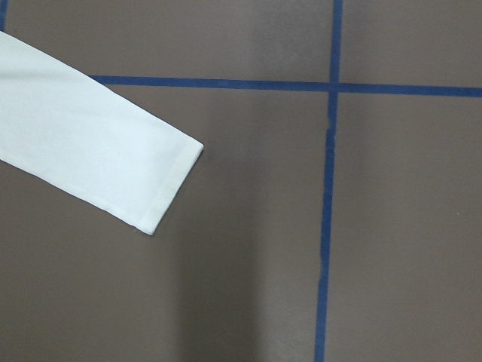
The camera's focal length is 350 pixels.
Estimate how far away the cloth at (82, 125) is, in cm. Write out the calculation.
Real size ≈ 12.7 cm
Opposite edges: (52, 184), (103, 86)
Apparent size = √((103 − 52)² + (184 − 86)²) = 110 px
Depth = focal length × real size ÷ apparent size = 350 × 12.7 ÷ 110 = 40.4 cm
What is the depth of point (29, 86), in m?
0.41
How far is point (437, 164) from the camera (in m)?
0.36
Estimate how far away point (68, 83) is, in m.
0.41
